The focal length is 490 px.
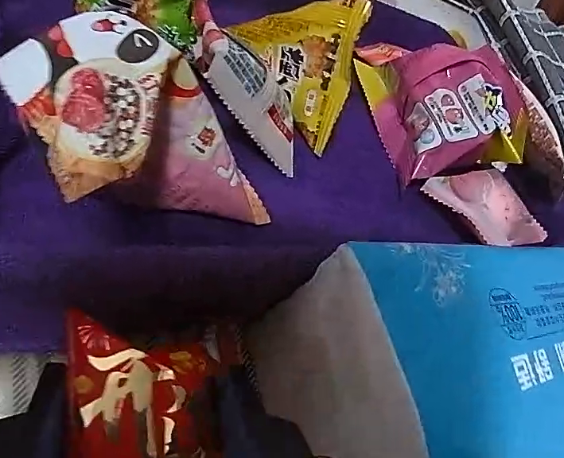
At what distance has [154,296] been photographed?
112 mm

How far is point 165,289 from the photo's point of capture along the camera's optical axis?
112 millimetres

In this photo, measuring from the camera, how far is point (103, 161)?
0.354ft

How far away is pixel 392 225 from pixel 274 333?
97mm

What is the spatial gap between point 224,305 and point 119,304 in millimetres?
29

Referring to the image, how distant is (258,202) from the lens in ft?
0.568

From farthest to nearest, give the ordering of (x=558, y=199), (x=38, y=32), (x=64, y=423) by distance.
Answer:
1. (x=558, y=199)
2. (x=38, y=32)
3. (x=64, y=423)

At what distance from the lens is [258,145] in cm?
18.4

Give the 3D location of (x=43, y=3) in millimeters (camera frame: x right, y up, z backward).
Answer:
(-106, 111, -195)

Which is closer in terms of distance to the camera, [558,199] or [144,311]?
[144,311]

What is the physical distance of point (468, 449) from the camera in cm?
9.5

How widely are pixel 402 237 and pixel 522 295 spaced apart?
0.272 ft

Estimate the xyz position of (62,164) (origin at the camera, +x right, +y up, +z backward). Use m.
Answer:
(-0.050, 0.016, -0.105)

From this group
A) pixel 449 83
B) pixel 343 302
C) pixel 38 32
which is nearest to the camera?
pixel 343 302

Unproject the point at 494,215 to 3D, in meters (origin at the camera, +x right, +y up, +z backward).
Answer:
(0.106, 0.007, -0.224)

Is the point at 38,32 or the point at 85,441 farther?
the point at 38,32

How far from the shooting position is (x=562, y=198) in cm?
26.4

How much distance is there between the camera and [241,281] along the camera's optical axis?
4.79 inches

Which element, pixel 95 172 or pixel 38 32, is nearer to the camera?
pixel 95 172

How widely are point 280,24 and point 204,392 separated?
165 millimetres

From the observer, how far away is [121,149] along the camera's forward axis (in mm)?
114

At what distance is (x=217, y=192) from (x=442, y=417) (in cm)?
9.5

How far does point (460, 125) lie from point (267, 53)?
0.318ft
